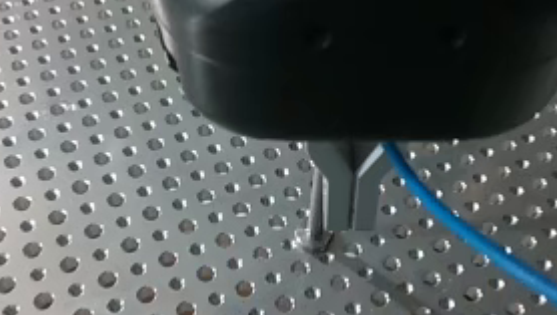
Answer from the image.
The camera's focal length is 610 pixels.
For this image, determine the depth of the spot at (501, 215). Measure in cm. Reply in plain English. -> The range from the camera to the spot at (501, 215) is 31.2 cm.
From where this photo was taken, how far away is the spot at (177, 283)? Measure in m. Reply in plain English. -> The spot at (177, 283) has a depth from the camera of 0.287 m.
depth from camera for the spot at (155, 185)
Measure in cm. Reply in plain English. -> From the lens, the spot at (155, 185) is about 31.8 cm away.
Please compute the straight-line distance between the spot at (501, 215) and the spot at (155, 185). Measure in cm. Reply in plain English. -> The distance separating the spot at (501, 215) and the spot at (155, 185) is roughly 18.1 cm.
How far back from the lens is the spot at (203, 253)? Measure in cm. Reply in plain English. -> From where the picture was taken, the spot at (203, 253) is about 29.4 cm away.
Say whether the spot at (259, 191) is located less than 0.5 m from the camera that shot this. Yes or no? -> yes
